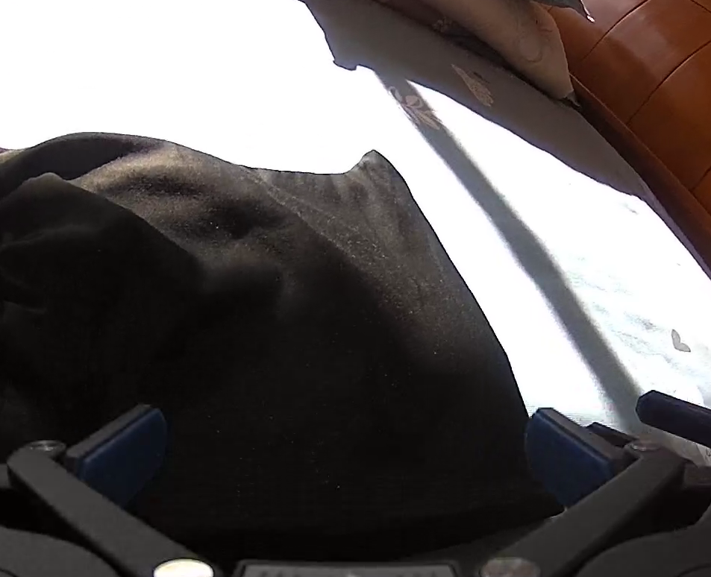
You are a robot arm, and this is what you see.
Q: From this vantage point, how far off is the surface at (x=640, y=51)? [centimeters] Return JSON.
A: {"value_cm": 119.7}
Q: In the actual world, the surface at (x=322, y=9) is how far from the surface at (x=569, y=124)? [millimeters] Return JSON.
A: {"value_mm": 592}
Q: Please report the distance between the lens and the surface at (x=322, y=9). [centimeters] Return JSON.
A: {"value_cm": 76.9}
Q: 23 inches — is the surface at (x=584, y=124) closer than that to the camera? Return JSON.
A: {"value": false}
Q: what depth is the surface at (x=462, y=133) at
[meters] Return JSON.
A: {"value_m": 0.664}
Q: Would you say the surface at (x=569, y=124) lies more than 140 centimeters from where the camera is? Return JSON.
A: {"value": false}
